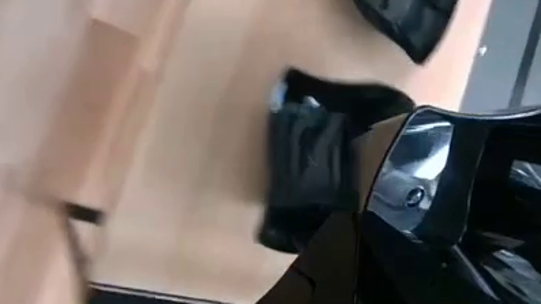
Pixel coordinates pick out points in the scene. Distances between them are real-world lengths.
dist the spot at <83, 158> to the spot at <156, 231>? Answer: 15.5 centimeters
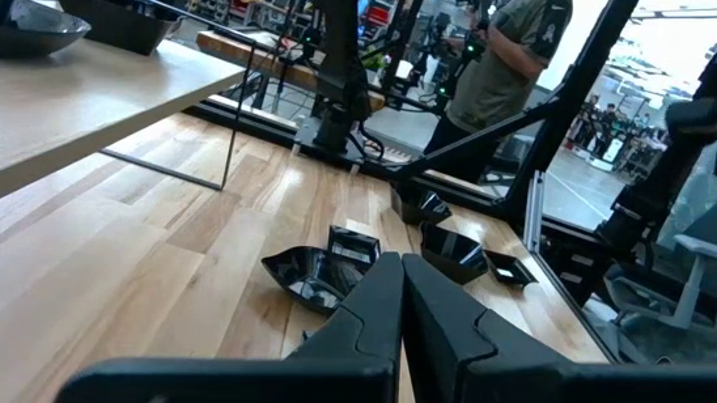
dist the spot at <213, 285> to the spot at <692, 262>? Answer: 241.5 centimeters
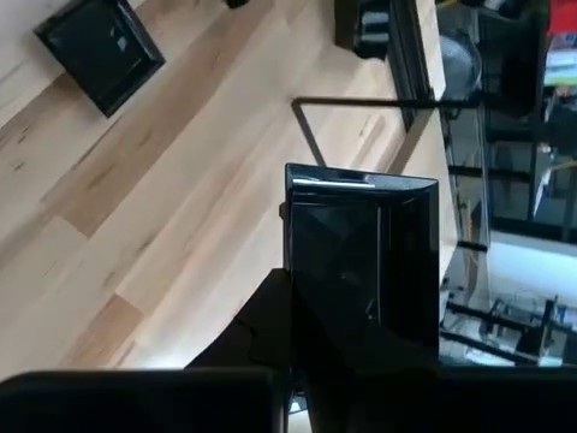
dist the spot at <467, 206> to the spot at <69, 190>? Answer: 455.1 centimeters
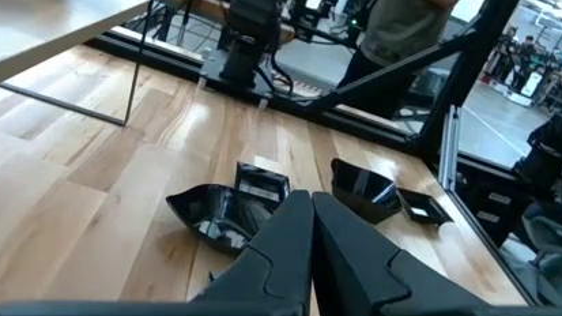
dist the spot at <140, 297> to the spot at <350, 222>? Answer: 26.5 centimeters
